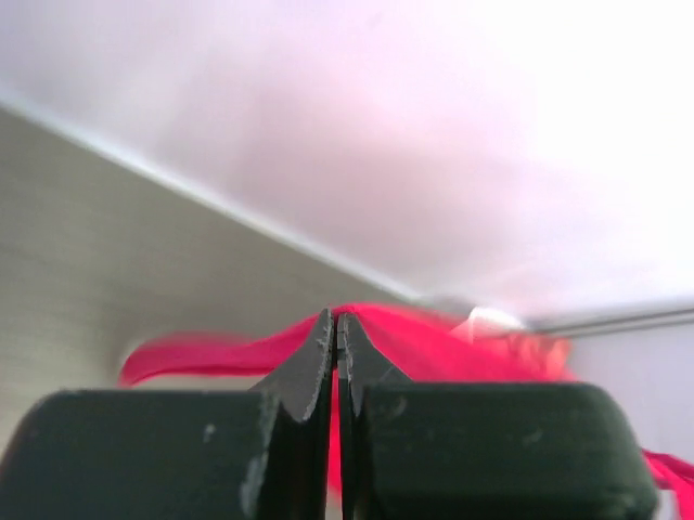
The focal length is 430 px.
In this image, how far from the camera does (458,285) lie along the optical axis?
0.832m

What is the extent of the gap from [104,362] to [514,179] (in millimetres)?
544

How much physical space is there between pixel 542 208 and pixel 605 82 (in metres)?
0.209

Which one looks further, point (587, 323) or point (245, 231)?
point (587, 323)

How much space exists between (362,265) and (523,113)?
0.427 m

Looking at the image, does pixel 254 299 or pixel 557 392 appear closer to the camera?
pixel 557 392

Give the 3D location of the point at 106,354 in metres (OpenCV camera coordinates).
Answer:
(-0.287, 0.110, 0.503)

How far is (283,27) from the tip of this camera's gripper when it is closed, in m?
0.329

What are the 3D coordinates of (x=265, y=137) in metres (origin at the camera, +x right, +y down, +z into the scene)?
(-0.100, -0.151, 0.512)

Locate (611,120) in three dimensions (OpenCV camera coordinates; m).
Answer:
(0.267, -0.144, 0.427)

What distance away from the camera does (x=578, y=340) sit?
93.8 cm

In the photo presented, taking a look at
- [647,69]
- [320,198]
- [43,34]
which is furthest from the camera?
[320,198]

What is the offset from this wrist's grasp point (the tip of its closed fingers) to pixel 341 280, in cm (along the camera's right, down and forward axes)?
(-0.9, 1.4, 62.8)

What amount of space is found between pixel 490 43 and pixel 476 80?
40 mm

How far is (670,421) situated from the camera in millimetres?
764

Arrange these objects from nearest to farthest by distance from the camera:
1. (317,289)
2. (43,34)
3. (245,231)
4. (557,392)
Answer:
1. (557,392)
2. (43,34)
3. (245,231)
4. (317,289)

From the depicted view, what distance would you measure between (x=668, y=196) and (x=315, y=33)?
1.527 feet

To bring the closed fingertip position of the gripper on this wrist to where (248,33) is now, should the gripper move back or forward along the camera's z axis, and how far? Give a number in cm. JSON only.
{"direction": "forward", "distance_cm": 23.8}

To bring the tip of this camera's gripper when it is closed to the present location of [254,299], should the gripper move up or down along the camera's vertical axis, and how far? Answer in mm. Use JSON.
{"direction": "down", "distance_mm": 39}

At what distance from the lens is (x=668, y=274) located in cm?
69.4

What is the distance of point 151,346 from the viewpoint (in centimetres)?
53.4

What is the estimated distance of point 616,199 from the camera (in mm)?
539

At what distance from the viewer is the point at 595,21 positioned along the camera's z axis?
0.340 metres

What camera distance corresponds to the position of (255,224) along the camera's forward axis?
0.687 metres

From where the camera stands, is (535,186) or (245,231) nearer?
(535,186)

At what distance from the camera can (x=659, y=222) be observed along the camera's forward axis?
570 millimetres

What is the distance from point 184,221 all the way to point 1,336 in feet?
0.827
